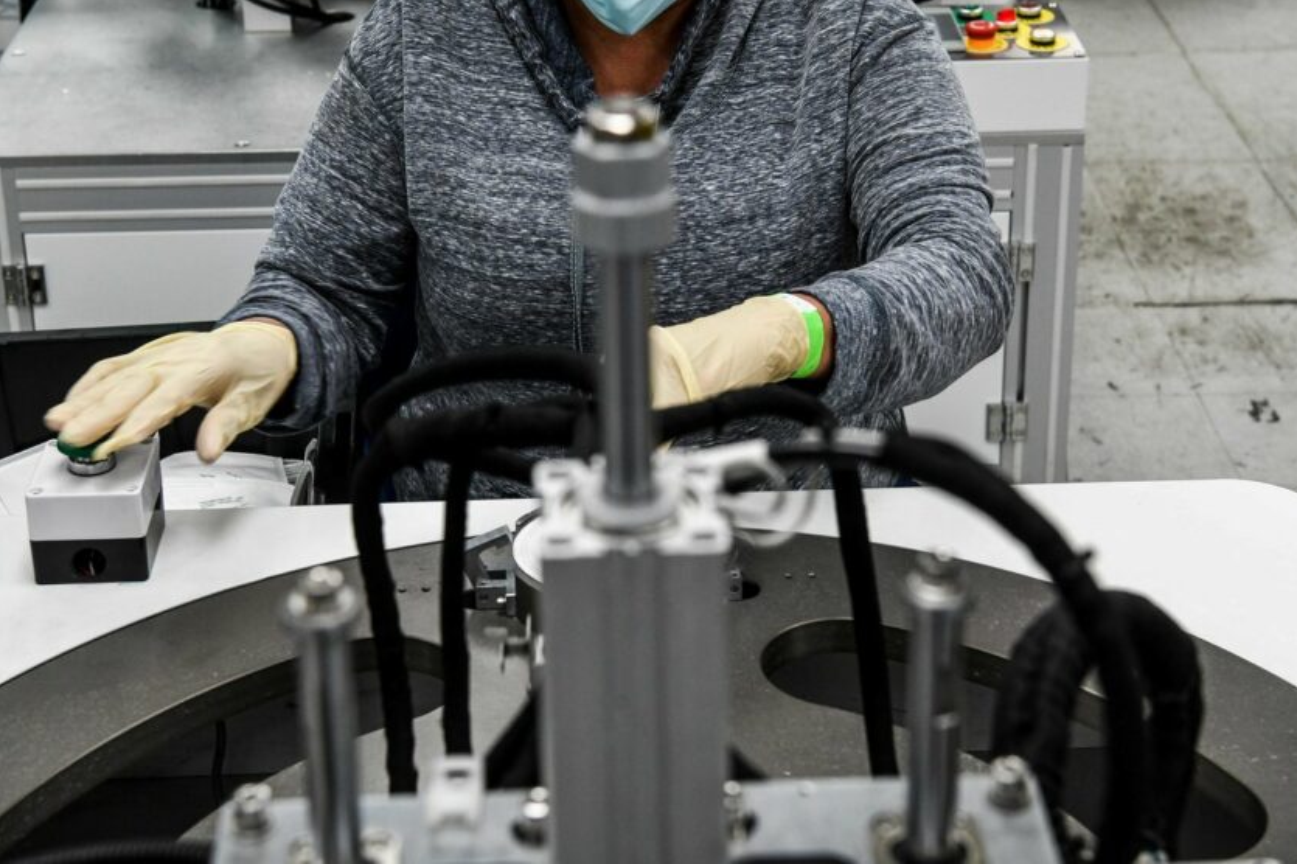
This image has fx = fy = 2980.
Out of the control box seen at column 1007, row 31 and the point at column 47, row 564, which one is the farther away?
That would be the control box seen at column 1007, row 31.

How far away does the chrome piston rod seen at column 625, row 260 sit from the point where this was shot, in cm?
Looks like 144.2 cm.

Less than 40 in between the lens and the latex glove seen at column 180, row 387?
Nope

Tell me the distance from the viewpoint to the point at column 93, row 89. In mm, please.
3355 mm.

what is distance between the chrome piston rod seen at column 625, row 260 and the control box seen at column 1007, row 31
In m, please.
~1.891 m

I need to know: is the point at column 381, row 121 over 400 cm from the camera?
Nope

